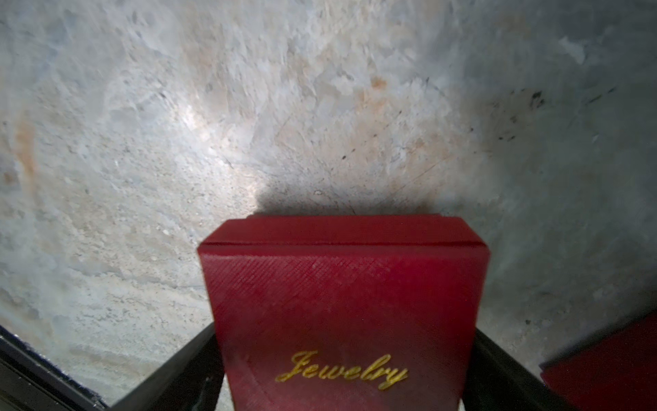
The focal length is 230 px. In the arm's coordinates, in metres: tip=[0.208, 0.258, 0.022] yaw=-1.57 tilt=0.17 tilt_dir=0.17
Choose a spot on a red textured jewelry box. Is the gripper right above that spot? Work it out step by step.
Red textured jewelry box: pixel (341, 291)
Spot straight below the gripper: (336, 335)
Gap right in the picture ≈ 0.001 m
Gap up in the picture ≈ 0.031 m
Picture right, in the arm's axes = (cos(yaw), sin(yaw)) = (cos(-1.57), sin(-1.57)) = (0.001, -1.000)
Picture up, in the arm's axes = (-sin(yaw), cos(yaw)) = (1.000, 0.001)
Move = gap right · picture right + gap up · picture up = 0.001 · (0.001, -1.000) + 0.031 · (1.000, 0.001) = (0.031, -0.001) m
Goal = tip + move = (0.208, 0.258) + (0.031, -0.001) = (0.239, 0.257) m
Length of the move = √(0.031² + (-0.001)²) = 0.031 m
Lined up (within 0.02 m)? 0.031 ≥ 0.02, so no
